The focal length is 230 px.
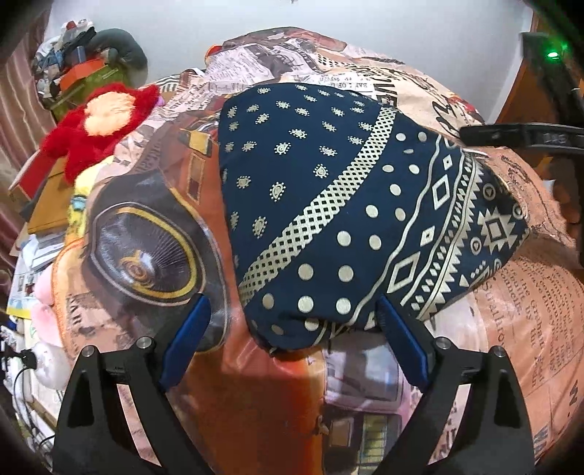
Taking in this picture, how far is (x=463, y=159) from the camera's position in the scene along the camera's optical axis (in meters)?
0.124

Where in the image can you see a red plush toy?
[91,124]

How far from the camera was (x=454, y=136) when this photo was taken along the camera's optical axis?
0.301 meters

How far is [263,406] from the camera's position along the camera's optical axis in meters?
0.133

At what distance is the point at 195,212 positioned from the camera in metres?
0.171

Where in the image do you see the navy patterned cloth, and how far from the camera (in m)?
(328,205), 0.123 m

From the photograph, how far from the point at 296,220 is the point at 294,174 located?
0.031 meters

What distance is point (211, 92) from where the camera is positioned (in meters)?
0.315

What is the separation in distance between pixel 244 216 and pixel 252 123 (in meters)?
0.080

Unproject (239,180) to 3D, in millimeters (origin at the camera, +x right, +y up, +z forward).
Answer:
(-35, 37, 145)

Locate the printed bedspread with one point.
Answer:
(153, 227)

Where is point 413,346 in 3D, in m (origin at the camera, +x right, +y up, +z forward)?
(0.046, -0.042, 0.069)

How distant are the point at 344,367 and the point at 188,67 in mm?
1668

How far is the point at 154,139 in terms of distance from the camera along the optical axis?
0.599 ft

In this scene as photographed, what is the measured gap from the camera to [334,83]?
31.2cm

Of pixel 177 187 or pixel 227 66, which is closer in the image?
pixel 177 187

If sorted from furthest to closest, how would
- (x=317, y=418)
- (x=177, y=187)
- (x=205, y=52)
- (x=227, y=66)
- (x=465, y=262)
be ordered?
(x=205, y=52) → (x=227, y=66) → (x=177, y=187) → (x=317, y=418) → (x=465, y=262)

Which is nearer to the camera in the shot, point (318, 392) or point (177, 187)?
point (318, 392)

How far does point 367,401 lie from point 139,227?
0.212m

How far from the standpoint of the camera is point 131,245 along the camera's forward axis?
5.16 inches
